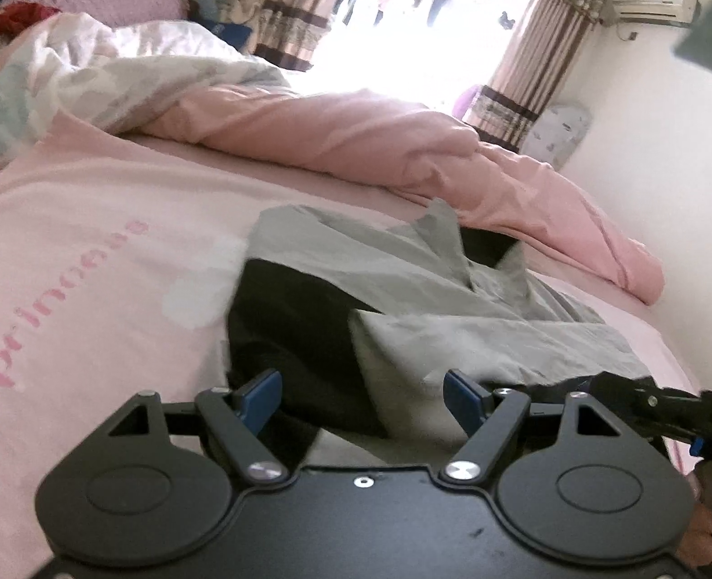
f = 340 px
Q: What depth does the camera see the spot at (544, 120) at (mm)? No need to be exact. Leave out the unit.
A: 1937
Q: The spot at (236, 113) — depth (mm)? No need to be exact. Leave out the unit.
A: 456
Q: If you stretched a string from the spot at (236, 113) straight to the spot at (139, 131), how long would it be (mm)? No need to be exact. Leave out the unit.
A: 188
Q: Straight-line distance, the spot at (544, 120) to the spot at (503, 254) (mm)? No need to be exact. Leave out the unit.
A: 2204
Q: Quick one: depth of the spot at (503, 254) (mm)? No need to be exact. Leave out the unit.
A: 466
Q: Identify the one closer to the camera: the spot at (139, 131) or the spot at (339, 283).
A: spot at (339, 283)
Q: Say which is more distant from the camera: the spot at (457, 380) or the spot at (571, 301).
A: spot at (571, 301)
